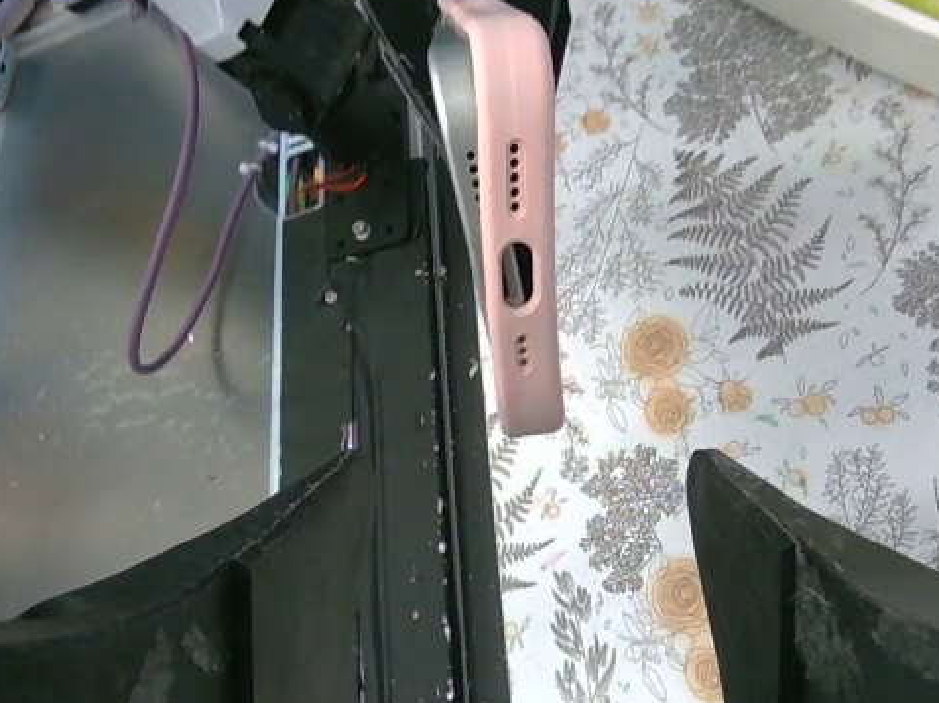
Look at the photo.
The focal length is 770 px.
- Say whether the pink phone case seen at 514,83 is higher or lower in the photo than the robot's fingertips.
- Higher.
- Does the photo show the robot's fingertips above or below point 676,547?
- Above.
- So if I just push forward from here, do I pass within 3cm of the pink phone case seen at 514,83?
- no
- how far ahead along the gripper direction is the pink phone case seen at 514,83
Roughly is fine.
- Approximately 1in.
